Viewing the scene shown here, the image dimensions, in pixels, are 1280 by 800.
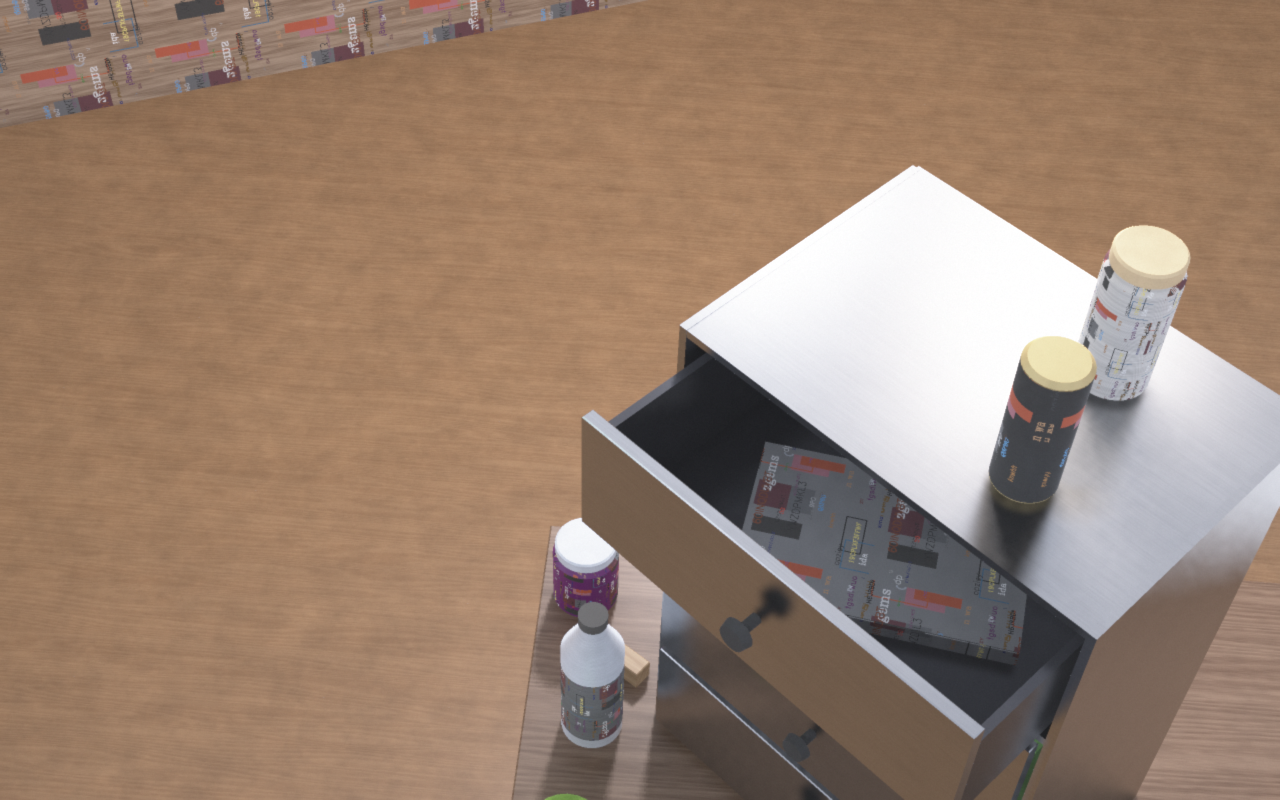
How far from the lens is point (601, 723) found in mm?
1771

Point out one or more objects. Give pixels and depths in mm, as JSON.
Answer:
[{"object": "jar", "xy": [583, 568], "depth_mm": 1842}, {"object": "book", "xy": [880, 557], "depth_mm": 1401}]

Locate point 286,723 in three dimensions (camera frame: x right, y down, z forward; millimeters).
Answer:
(-577, 528, 2792)

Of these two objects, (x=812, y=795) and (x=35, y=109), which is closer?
(x=812, y=795)

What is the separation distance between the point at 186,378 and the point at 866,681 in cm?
231.7

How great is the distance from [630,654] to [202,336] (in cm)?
177.4

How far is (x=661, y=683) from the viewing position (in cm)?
176.1

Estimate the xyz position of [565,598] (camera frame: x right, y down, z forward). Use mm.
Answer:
(-82, 219, 1892)

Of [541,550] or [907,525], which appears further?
[541,550]

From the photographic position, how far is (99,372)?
10.794 ft

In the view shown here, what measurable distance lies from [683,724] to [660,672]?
0.068 meters

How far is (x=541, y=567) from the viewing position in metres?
3.012

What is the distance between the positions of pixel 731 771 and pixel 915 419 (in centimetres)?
56.4

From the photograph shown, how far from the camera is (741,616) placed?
1316 mm

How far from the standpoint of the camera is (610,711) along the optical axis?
176.2 centimetres

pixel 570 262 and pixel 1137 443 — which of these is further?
pixel 570 262

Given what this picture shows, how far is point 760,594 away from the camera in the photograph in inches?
50.19

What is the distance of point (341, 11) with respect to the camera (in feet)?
12.643
